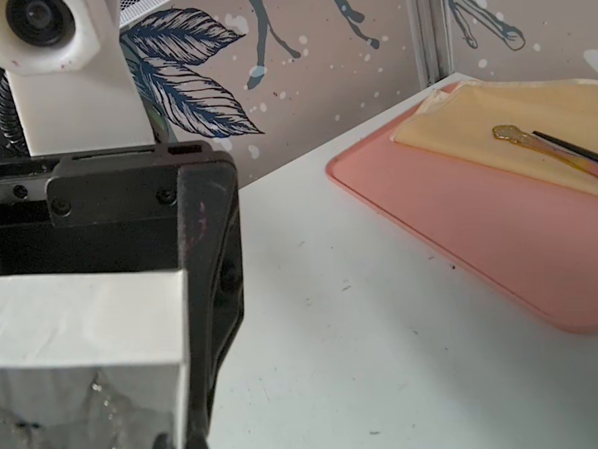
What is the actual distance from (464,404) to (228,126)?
51.2 centimetres

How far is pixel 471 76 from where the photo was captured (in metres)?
0.825

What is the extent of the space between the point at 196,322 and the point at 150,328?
3.1 centimetres

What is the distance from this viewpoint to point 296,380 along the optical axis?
479mm

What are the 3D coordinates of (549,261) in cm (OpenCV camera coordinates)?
(22.7, 3.1, 51.1)

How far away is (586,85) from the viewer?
644 mm

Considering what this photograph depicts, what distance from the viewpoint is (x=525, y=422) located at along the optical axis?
1.354 feet

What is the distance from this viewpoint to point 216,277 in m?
0.130

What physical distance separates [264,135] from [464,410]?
0.511 meters

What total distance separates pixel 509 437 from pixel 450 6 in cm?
61.2

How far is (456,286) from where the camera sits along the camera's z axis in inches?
20.40

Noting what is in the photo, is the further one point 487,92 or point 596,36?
point 487,92

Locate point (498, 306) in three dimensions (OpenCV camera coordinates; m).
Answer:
(0.177, 0.070, 0.491)

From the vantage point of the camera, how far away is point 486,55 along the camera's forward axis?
30.61 inches

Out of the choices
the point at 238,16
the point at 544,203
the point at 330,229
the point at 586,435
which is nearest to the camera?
the point at 586,435

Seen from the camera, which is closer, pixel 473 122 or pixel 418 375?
pixel 418 375

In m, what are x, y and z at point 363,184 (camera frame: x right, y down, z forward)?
(0.081, -0.053, 0.669)

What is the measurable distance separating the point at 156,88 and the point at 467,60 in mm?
506

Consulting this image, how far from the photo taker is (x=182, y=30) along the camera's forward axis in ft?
2.161

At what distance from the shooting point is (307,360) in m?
0.493

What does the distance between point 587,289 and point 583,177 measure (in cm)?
14.0

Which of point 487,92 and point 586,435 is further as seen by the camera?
point 487,92

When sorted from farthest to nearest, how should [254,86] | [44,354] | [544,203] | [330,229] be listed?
[254,86] → [330,229] → [544,203] → [44,354]
